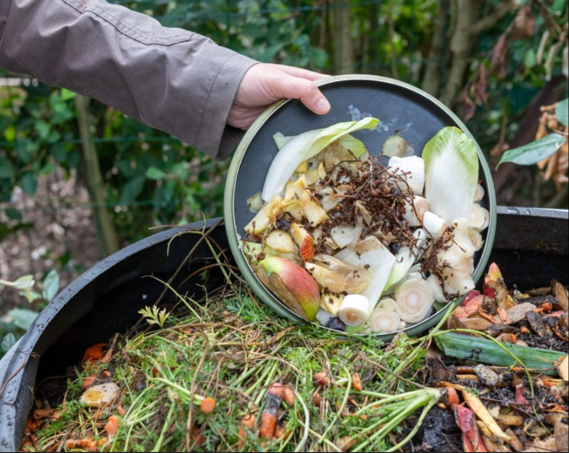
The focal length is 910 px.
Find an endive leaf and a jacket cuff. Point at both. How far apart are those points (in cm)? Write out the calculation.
Endive leaf: at (306, 151), depth ≈ 93.8 cm
Jacket cuff: at (221, 105), depth ≈ 96.8 cm
Gap in the image plane ≈ 10.3 cm
Depth gap = 96.8 - 93.8 = 3.0 cm
Total distance = √(gap in the image plane² + depth gap²) = √(10.3² + 3.0²) = 10.7 cm
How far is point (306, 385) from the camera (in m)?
0.835
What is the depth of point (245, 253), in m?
0.921
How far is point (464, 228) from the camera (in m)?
0.936
